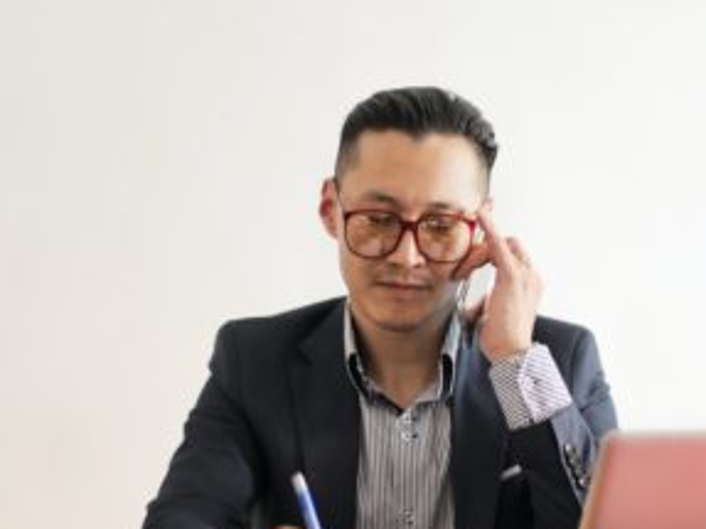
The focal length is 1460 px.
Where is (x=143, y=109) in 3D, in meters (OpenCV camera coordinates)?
(-0.44, -0.32, 3.12)

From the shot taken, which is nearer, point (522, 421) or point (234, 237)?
point (522, 421)

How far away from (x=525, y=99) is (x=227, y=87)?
0.63 metres

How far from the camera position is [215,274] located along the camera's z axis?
311cm

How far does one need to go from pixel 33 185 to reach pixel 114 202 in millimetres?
171

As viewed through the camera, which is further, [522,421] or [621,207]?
[621,207]

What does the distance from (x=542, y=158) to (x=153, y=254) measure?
0.85 metres

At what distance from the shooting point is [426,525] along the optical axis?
2038 mm

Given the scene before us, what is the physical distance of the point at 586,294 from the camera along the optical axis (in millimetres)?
3120

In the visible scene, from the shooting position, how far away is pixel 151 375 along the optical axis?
3.11 metres

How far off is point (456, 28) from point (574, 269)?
1.88ft

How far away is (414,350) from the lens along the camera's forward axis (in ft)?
6.83

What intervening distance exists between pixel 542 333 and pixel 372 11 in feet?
4.12

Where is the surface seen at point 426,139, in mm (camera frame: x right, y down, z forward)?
(102, -173, 2023)

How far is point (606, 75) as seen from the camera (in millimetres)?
3144

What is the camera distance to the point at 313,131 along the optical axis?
10.2 feet

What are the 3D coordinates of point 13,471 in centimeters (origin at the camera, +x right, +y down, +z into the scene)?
(-71, 43, 311)

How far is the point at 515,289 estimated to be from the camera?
196cm

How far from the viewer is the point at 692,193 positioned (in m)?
3.13

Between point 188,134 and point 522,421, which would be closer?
point 522,421

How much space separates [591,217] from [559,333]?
1.09m
